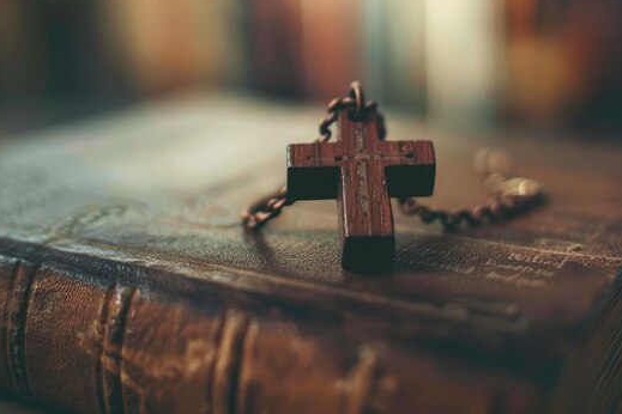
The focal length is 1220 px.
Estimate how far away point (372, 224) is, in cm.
28.8
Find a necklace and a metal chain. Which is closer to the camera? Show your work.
Necklace: pixel (380, 182), depth ≈ 29.7 cm
Metal chain: pixel (485, 213), depth ≈ 33.5 cm
Compare the depths: 29.7 < 33.5
Answer: necklace
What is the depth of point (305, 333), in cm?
26.9
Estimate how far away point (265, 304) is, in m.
0.277
